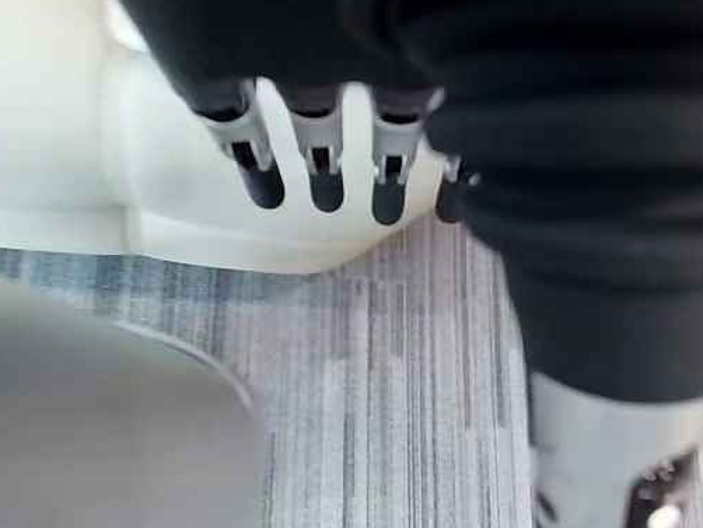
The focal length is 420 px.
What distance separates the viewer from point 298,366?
0.639 meters

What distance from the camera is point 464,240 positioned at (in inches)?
32.01

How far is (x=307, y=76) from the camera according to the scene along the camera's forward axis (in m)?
0.065

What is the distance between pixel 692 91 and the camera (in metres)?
0.048

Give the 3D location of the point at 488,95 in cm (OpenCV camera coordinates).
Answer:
(1.8, -2.2, 5.6)

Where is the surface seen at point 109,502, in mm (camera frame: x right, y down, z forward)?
(-110, 108, 189)

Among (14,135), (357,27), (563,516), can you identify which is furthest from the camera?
(14,135)

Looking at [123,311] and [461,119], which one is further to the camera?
[123,311]

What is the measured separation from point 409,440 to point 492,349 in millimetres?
239

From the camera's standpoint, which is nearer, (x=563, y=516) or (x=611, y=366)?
(x=611, y=366)

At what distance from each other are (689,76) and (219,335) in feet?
2.025

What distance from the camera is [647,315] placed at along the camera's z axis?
0.058 metres

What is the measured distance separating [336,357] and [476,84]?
0.634 m

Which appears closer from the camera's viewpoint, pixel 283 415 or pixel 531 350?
pixel 531 350

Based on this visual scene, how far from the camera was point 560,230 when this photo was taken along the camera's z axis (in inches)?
2.19

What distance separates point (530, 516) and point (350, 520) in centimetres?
35.2

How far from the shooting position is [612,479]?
9.5cm

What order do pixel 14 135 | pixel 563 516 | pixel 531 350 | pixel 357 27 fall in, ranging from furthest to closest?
pixel 14 135 > pixel 563 516 > pixel 531 350 > pixel 357 27

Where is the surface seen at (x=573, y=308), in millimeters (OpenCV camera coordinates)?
(34, 7, 63)

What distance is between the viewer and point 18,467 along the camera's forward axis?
153 mm

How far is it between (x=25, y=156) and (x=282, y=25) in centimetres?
28.8

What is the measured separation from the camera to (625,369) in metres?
0.067

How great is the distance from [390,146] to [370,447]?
56.8cm
